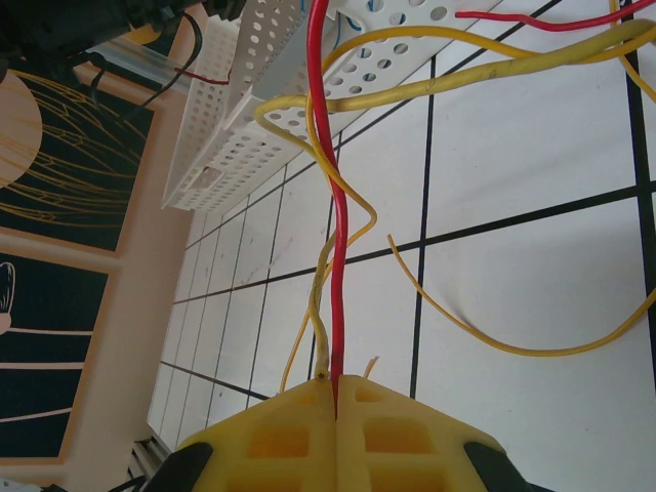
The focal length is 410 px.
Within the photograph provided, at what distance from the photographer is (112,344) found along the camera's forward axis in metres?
0.718

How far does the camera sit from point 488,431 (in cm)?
15.6

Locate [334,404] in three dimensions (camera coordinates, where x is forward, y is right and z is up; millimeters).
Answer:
(77, 1, -29)

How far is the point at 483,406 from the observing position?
160 millimetres

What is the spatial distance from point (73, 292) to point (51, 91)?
0.376m

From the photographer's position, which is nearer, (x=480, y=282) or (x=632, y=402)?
(x=632, y=402)

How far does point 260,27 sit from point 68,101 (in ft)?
1.931

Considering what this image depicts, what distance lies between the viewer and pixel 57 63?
223mm

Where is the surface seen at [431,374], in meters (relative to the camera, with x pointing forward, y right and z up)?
(0.187, 0.048, -0.058)

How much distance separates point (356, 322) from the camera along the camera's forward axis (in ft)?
0.809

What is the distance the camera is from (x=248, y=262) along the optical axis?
0.435m

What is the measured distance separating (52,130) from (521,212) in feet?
2.743

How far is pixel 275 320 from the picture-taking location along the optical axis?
34.4 cm

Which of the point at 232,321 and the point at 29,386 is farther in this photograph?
the point at 29,386

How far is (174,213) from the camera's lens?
817mm

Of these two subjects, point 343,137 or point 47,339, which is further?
point 47,339

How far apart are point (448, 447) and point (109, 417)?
79.2 centimetres
